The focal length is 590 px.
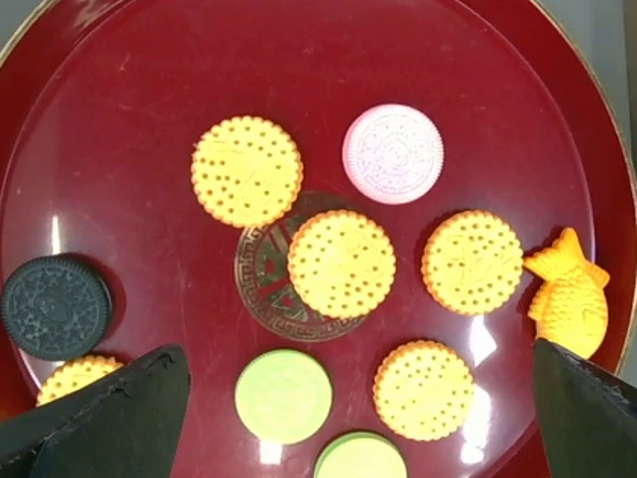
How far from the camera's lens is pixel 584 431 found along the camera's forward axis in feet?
0.359

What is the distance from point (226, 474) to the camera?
28.0cm

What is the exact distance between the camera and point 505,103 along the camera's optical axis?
27.8 centimetres

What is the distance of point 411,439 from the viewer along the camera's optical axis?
11.14 inches

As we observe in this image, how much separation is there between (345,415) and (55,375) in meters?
0.133

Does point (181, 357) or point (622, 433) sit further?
point (181, 357)

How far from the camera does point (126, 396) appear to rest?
0.111 metres

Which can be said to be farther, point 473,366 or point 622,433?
point 473,366

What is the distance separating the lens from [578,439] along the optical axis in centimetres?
11.2

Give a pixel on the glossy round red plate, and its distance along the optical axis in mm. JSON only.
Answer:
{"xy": [134, 69], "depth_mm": 271}

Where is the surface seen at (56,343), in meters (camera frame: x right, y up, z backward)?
(-0.113, -0.046, -0.261)

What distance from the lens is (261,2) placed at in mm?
272

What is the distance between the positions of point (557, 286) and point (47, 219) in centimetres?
23.5

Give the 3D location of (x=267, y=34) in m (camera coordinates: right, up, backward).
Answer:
(-0.022, 0.091, -0.273)

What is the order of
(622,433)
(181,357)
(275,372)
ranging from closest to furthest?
(622,433)
(181,357)
(275,372)

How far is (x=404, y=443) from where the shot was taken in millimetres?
283

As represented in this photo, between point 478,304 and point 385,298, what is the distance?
4.4 cm

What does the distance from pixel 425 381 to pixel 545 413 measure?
14.1cm
